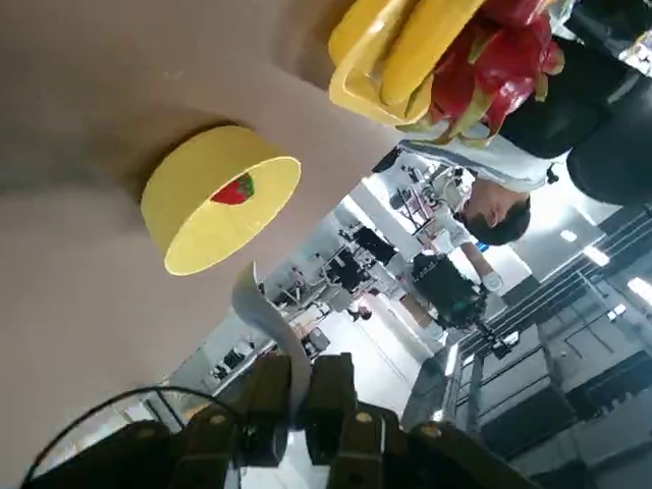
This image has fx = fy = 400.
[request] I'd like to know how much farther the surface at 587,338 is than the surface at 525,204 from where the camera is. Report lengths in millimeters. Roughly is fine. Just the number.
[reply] 4229
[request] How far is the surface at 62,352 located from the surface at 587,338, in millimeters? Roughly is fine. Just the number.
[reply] 6413
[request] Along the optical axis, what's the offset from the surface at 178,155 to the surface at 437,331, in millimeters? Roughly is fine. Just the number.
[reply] 1997
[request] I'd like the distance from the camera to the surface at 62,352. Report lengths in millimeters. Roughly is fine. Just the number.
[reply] 373
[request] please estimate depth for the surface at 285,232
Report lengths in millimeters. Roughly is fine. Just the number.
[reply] 593
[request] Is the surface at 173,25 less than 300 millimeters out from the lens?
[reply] Yes.
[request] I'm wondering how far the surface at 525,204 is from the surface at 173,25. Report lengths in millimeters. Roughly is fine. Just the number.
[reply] 1185
